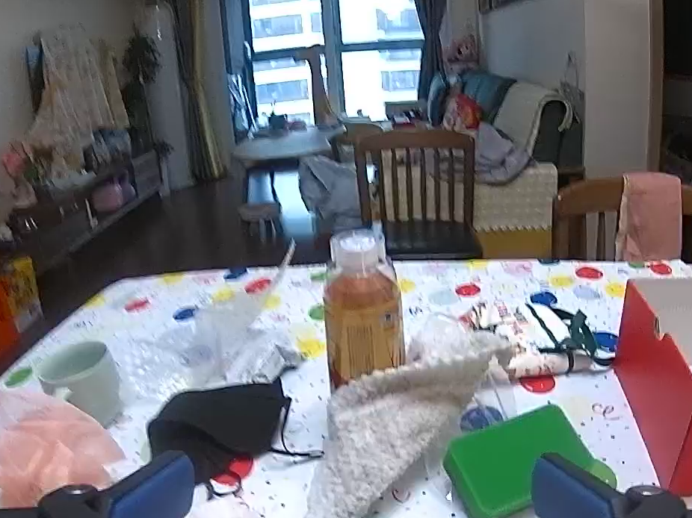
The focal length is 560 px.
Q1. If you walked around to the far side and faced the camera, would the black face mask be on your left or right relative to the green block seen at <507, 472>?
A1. right

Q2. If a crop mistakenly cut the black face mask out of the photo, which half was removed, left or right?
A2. left

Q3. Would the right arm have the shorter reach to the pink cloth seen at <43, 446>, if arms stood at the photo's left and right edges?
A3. no

